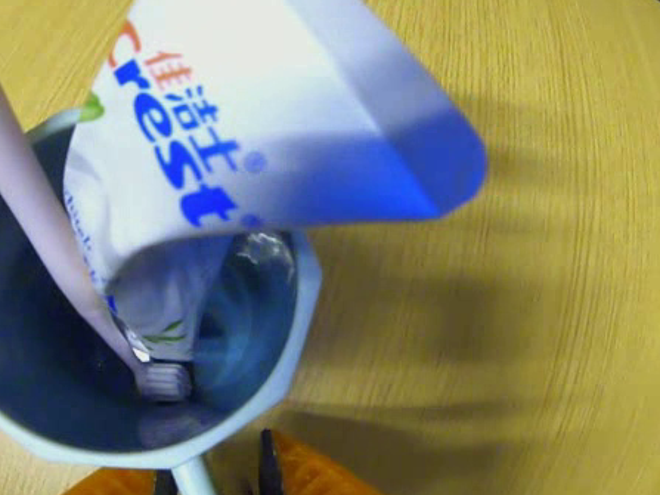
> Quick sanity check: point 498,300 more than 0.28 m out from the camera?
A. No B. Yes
A
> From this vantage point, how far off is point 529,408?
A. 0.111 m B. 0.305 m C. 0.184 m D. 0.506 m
C
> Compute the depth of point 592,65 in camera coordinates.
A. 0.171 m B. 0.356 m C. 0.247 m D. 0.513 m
C
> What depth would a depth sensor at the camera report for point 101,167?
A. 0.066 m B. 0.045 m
A
